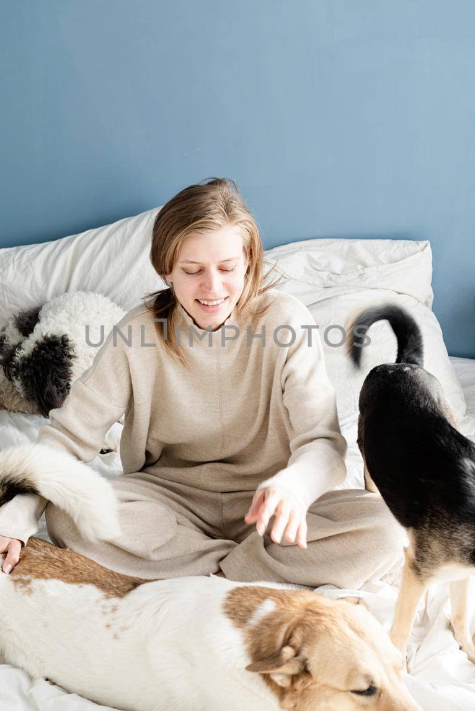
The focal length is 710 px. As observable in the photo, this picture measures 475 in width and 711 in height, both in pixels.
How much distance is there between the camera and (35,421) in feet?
7.25

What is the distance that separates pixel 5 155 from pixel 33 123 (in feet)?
0.52

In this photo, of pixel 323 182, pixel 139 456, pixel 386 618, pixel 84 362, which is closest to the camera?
pixel 386 618

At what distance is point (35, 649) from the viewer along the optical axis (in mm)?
1292

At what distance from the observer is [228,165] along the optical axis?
2642 mm

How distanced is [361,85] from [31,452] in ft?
6.06

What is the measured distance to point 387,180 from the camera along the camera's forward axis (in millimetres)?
2670

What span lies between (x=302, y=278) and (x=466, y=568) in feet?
4.86

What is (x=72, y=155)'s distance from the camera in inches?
102

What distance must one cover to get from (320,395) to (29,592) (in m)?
0.69

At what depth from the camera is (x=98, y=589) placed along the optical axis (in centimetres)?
130

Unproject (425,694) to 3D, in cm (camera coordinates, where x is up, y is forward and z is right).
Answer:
(-58, 124, 32)

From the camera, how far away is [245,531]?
5.46 ft

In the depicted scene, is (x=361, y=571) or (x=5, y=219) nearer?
(x=361, y=571)

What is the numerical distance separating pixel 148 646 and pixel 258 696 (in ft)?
0.67

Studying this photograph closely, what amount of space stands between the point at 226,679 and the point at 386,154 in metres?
2.04

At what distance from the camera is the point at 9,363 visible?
224cm

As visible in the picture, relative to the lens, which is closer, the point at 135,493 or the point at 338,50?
the point at 135,493

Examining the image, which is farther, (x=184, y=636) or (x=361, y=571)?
(x=361, y=571)

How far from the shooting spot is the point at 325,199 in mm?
2695

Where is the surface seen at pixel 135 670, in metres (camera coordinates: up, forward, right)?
(-0.54, 1.23, -0.17)

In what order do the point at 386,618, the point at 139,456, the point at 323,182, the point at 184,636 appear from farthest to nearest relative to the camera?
the point at 323,182 → the point at 139,456 → the point at 386,618 → the point at 184,636

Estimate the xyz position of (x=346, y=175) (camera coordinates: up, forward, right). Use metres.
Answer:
(0.68, 2.66, 0.41)
